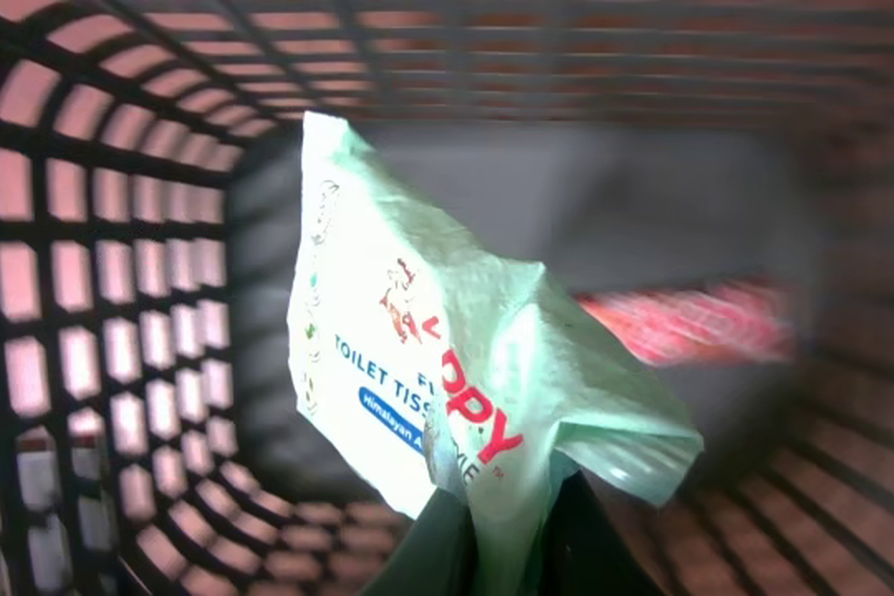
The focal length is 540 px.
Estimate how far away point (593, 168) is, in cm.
32.5
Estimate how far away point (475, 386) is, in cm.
8.3
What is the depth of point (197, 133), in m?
0.251
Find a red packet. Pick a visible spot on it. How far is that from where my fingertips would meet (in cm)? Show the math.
Where the fingertips would meet: pixel (496, 488), depth ≈ 9.5 cm
Red packet: pixel (681, 323), depth ≈ 32.5 cm
Forward = object depth - fingertip depth = 32.5 - 9.5 = 23.0 cm
Right of the fingertips ≈ 10.9 cm
Down from the fingertips ≈ -1.8 cm
Total distance = √(forward² + right² + down²) = √(23.0² + 10.9² + (-1.8)²) = 25.5 cm
